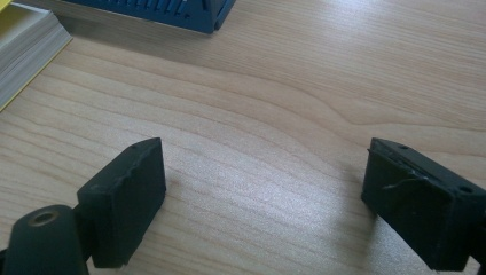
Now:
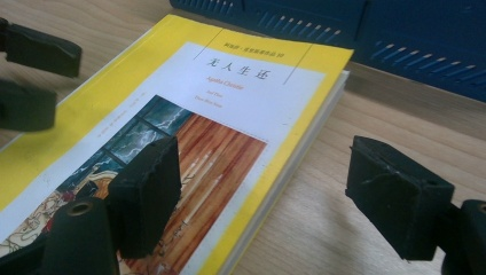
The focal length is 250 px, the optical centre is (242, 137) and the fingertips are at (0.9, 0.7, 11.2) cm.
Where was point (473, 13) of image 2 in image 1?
out of view
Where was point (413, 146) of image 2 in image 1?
[123, 78]
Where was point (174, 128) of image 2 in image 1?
out of view
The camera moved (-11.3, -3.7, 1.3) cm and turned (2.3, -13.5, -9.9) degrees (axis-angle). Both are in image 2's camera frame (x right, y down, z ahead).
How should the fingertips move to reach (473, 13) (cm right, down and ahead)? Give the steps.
In image 1: out of view, so can't triangulate
Depth ≈ 10.9 cm
Right of the camera = (x - centre x) × depth / focal length = (473 - 242) × 10.9 / 250 = 10.1 cm
Down from the camera = (y - centre y) × depth / focal length = (13 - 137) × 10.9 / 250 = -5.4 cm
From the fingertips = (right, down, depth) - fingertips = (10.1, -5.4, 10.9) - (0.9, 0.7, 11.2) = (9.2, -6.1, -0.3) cm
Between the fingers? no
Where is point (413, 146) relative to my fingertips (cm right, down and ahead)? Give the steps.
In image 1: (123, 78)
Lens distortion: small
Corrected for the turn = (123, 78) rotated by (-2.3, 13.5, 9.9) degrees = (199, 79)
Shift in x = 199 - 413 = -214 px
Pixels from centre = 199 - 242 = -43 px
Depth = (focal length × move right - pixels from centre × move ahead) / shift = (250 × (-11.3) - (-43) × 1.3) / (-214) = (-2825 - (-55.9)) / (-214) = -2769.1 / (-214) = 12.9 cm
Right of the camera = (x - centre x) × depth / focal length = (413 - 242) × 12.9 / 250 = 8.8 cm
Down from the camera = (y - centre y) × depth / focal length = (146 - 137) × 12.9 / 250 = 0.5 cm
From the fingertips = (right, down, depth) - fingertips = (8.8, 0.5, 12.9) - (0.9, 0.7, 11.2) = (7.9, -0.2, 1.7) cm
Between the fingers? no
